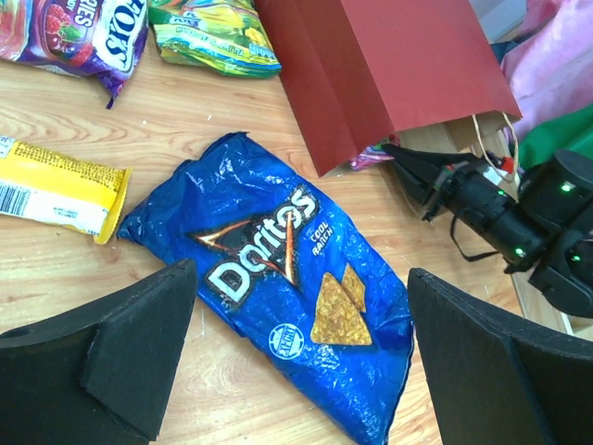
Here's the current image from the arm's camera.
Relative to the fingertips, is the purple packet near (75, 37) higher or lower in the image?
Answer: The purple packet near (75, 37) is higher in the image.
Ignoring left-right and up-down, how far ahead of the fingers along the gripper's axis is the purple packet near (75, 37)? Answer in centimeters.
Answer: Roughly 20.0 cm ahead of the tips.
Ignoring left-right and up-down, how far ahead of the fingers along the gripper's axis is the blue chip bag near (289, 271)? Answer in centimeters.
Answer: Roughly 9.7 cm ahead of the tips.
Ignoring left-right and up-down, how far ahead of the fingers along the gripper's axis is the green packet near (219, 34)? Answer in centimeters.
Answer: Roughly 29.1 cm ahead of the tips.
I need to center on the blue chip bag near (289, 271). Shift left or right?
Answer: I'm going with left.
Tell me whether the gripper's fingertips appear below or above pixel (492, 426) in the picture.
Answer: The gripper's fingertips appear above pixel (492, 426) in the picture.
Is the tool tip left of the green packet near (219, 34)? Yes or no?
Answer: no
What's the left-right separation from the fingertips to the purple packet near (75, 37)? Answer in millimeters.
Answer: Something like 177 mm left.
